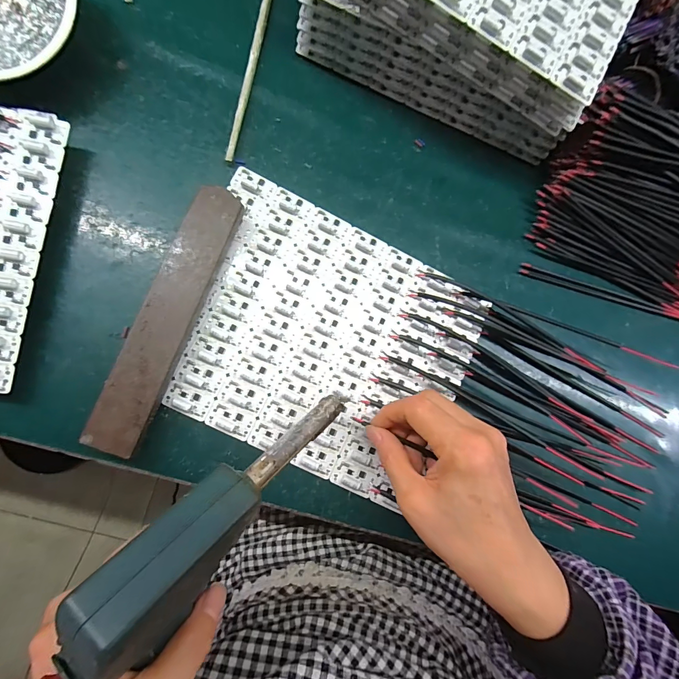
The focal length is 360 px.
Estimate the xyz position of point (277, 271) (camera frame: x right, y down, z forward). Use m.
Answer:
(-0.051, -0.054, 0.289)

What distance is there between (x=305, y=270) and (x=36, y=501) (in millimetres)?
973

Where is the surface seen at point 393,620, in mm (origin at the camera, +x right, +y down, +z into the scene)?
(43, 225, 276)

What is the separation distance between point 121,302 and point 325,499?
217 millimetres

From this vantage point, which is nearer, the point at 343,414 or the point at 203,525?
the point at 203,525

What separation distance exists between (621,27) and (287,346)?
1.119ft

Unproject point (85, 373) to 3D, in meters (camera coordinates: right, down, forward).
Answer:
(-0.186, 0.025, 0.251)

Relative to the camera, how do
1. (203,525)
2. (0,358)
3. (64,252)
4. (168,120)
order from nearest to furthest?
(203,525)
(0,358)
(64,252)
(168,120)

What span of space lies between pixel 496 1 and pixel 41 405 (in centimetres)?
42.7

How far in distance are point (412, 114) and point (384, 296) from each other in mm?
174

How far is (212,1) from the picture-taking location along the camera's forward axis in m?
0.313

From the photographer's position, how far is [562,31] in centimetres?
27.3

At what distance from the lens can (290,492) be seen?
26.4cm

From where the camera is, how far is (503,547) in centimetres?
19.5

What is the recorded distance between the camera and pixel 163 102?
11.55 inches

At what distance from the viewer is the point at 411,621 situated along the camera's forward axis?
28.2 cm

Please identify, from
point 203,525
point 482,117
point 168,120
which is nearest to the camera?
point 203,525

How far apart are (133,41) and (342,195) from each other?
208mm

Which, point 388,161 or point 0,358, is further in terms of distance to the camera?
point 388,161

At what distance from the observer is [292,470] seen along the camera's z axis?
0.872 feet

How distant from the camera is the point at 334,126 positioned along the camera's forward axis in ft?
1.050

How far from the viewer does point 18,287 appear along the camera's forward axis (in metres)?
0.233

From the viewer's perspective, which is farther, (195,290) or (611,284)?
(611,284)
